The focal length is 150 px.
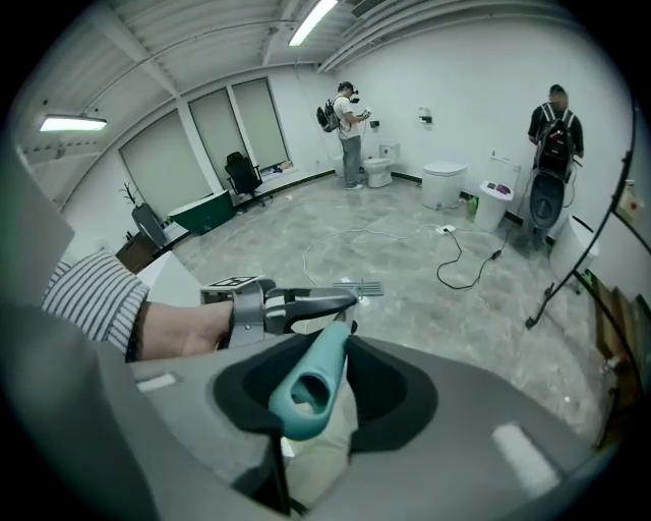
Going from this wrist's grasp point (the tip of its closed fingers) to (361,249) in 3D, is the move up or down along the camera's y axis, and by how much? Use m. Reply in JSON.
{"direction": "up", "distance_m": 0.134}

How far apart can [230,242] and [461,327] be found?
100.25 inches

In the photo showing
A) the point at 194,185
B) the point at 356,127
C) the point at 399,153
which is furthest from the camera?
the point at 194,185

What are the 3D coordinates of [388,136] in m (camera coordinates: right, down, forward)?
(1.158, -2.318, 2.346)

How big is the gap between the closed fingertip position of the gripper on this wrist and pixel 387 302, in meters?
0.91

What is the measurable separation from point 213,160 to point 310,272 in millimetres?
3377

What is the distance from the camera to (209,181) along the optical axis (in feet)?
8.38

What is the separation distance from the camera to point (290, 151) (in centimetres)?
300.6

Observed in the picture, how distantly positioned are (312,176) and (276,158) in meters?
0.97

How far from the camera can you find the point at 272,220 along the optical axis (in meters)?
2.16

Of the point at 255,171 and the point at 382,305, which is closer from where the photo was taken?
the point at 382,305

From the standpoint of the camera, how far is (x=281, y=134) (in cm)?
283.2

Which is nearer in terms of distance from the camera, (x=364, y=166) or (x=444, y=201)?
(x=444, y=201)

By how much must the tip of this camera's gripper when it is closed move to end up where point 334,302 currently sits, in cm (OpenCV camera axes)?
(1.6, 0.1, 7.9)

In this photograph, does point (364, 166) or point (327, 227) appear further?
point (364, 166)

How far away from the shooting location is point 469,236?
116.4cm

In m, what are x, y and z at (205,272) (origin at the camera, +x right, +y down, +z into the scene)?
(-1.437, 0.156, 1.549)

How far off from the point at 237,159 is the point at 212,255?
2.19 m

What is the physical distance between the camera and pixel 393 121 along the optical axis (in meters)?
2.04

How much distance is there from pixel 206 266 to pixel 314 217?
1.52 m

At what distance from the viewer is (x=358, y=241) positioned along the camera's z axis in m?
1.40

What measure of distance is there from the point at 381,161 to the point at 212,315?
2.76m

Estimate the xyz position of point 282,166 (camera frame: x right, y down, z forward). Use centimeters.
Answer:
(-104.4, -217.1, 320.5)

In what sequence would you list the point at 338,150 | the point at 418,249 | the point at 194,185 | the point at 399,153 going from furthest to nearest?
the point at 338,150
the point at 194,185
the point at 399,153
the point at 418,249

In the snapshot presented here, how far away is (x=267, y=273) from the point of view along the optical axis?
1321 millimetres

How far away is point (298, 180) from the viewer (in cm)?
341.5

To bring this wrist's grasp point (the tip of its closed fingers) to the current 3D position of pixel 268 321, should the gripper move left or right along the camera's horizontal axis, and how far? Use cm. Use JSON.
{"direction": "left", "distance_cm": 5.7}
